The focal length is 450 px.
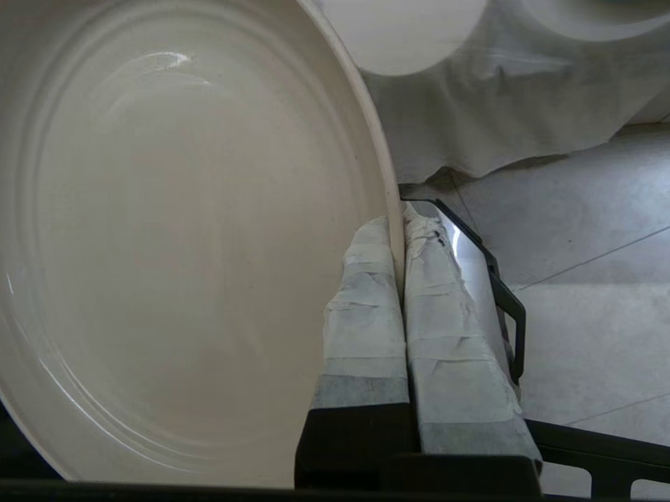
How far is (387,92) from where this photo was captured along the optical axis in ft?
2.177

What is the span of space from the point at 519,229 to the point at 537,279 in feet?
0.399

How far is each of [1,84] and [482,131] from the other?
27.46 inches

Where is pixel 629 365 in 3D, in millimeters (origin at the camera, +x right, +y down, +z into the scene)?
(648, 252, 946)

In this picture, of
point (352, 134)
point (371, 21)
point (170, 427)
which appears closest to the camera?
point (352, 134)

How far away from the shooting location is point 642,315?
0.931m

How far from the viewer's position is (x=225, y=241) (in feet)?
0.572

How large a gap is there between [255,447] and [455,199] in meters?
0.969

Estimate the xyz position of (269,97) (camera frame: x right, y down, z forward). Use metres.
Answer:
(-0.022, -0.053, 0.157)

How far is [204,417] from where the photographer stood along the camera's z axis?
0.624 ft

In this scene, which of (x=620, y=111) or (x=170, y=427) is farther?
(x=620, y=111)

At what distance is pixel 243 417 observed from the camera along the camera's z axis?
18.2cm

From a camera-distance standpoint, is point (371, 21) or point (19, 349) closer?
point (19, 349)

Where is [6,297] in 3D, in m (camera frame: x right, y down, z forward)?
(-0.136, 0.019, 0.195)

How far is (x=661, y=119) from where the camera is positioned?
83.1 cm

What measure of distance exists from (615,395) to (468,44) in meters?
0.833

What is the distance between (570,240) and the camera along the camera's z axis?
3.221 feet

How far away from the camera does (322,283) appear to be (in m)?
0.160

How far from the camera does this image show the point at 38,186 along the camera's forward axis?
0.633 ft

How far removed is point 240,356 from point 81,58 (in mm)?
129

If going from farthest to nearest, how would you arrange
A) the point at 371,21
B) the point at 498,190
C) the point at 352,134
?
1. the point at 498,190
2. the point at 371,21
3. the point at 352,134

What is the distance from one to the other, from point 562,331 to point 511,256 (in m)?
0.204
